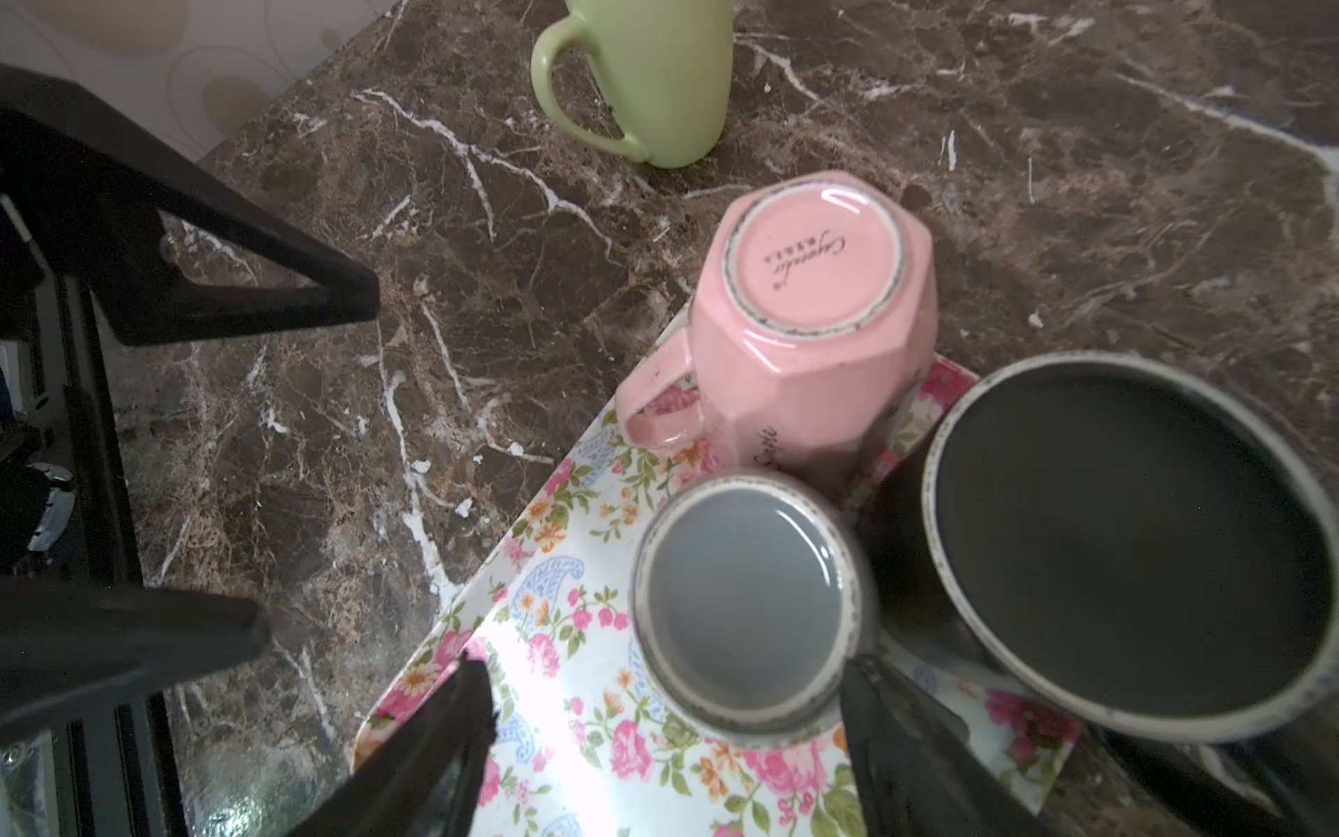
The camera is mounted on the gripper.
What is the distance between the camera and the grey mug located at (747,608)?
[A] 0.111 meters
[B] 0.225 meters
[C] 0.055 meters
A
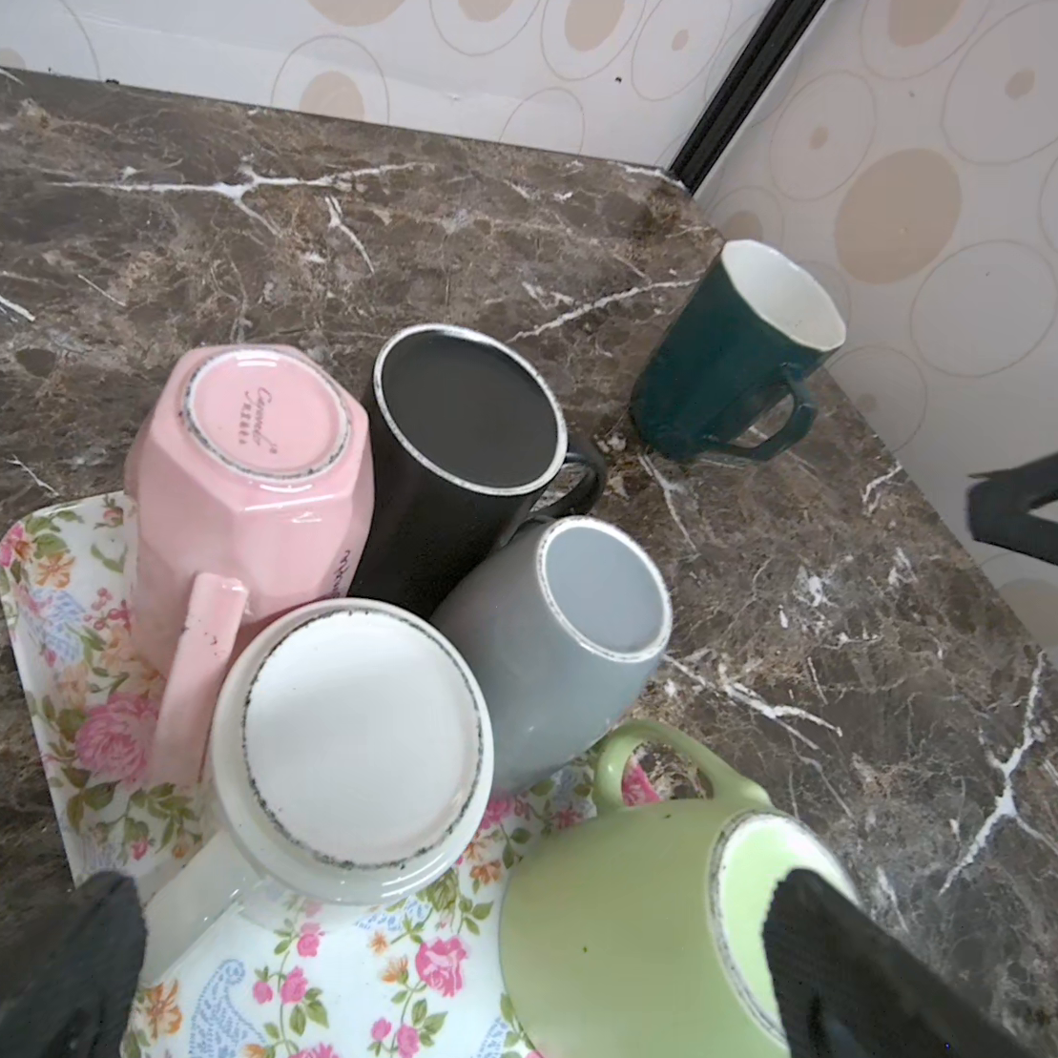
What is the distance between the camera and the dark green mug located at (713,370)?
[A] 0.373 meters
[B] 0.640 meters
A
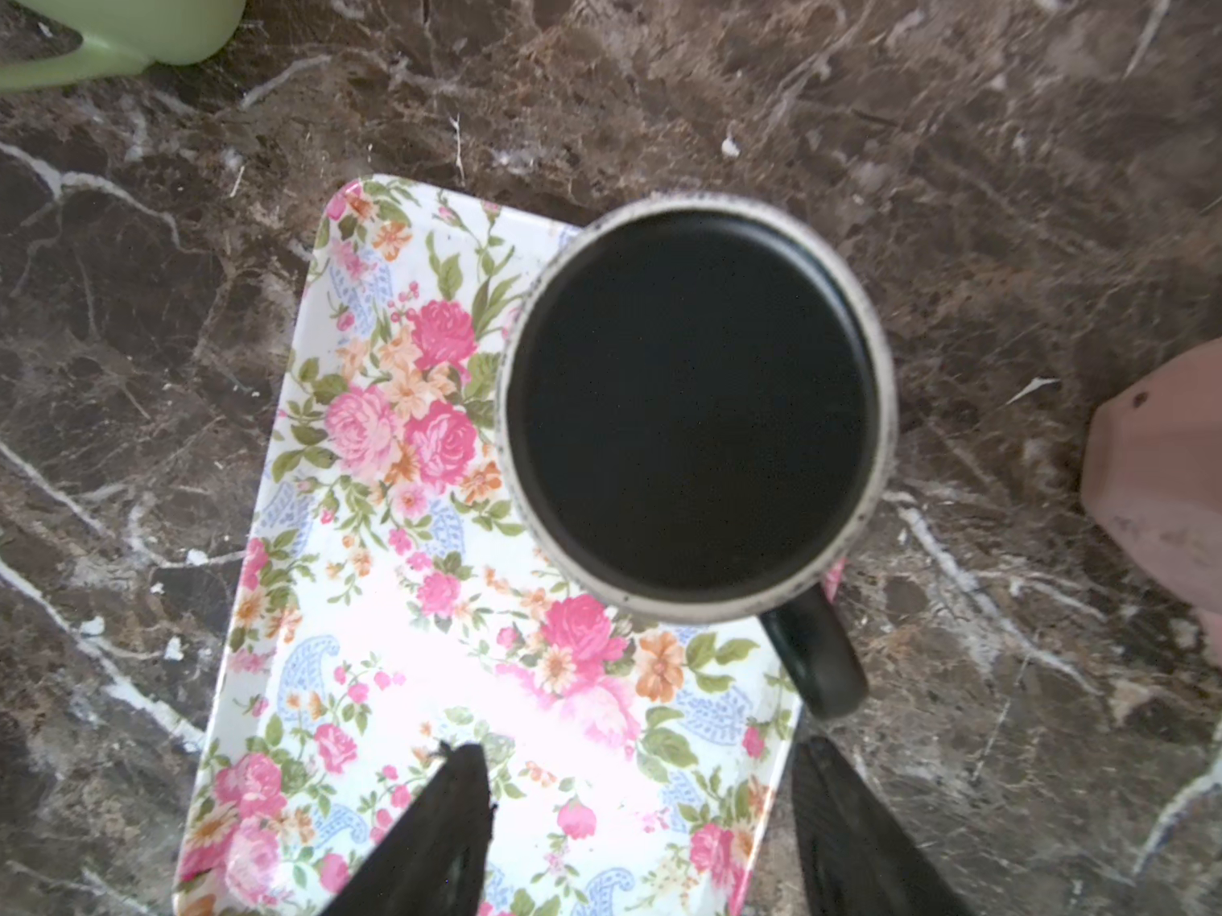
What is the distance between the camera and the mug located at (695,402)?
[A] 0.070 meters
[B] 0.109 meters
B
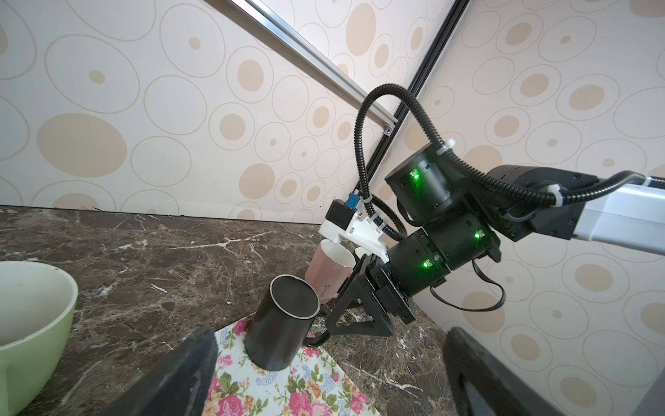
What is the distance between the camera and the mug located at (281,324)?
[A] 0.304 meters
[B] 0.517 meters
A
